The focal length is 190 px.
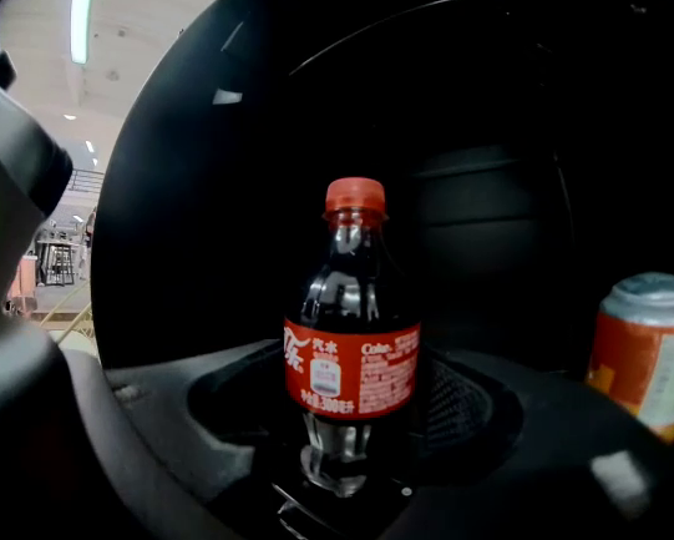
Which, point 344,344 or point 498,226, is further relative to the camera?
point 498,226

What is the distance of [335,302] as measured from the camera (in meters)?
0.065

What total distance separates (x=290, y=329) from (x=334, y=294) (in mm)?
23

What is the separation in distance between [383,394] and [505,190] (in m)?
0.291

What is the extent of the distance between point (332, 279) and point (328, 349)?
0.081 ft

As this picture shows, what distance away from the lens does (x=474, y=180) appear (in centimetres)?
21.1

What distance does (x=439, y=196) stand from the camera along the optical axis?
0.793ft

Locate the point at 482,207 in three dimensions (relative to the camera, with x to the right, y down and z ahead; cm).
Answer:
(20.2, -8.3, 20.8)

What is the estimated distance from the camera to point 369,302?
0.209 feet

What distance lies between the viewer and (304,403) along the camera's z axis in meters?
0.069

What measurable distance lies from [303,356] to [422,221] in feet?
0.852

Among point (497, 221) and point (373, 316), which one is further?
point (497, 221)

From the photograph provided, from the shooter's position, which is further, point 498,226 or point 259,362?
point 498,226

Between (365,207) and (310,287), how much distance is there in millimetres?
41

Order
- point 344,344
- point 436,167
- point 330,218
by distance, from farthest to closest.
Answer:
1. point 436,167
2. point 330,218
3. point 344,344

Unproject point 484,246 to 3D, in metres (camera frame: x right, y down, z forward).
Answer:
(0.200, -0.029, 0.212)

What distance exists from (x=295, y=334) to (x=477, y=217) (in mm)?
271

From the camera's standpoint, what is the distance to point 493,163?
19.1 cm

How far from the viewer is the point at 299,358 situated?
6.8 centimetres

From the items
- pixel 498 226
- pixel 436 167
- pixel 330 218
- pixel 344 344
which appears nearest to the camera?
pixel 344 344

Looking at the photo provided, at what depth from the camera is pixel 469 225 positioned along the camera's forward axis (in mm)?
221

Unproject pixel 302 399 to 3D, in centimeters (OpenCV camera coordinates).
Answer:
(-1.5, 5.3, 6.9)

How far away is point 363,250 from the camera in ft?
0.244
